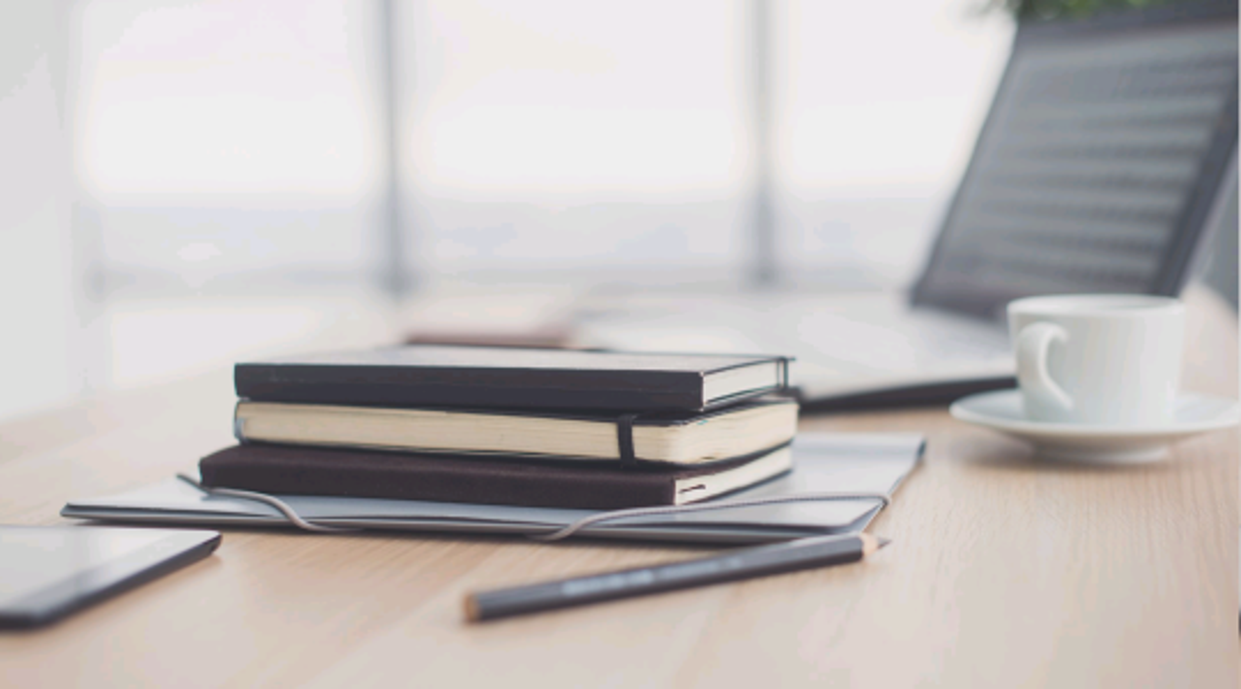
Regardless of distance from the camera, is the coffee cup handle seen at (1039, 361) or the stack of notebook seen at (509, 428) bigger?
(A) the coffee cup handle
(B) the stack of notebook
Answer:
(B) the stack of notebook
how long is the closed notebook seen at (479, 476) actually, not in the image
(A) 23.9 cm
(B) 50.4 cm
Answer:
(A) 23.9 cm
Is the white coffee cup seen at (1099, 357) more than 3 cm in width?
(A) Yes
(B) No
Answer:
(A) Yes
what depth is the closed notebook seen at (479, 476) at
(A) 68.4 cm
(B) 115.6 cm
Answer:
(A) 68.4 cm
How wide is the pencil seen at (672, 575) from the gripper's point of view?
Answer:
0.8 cm
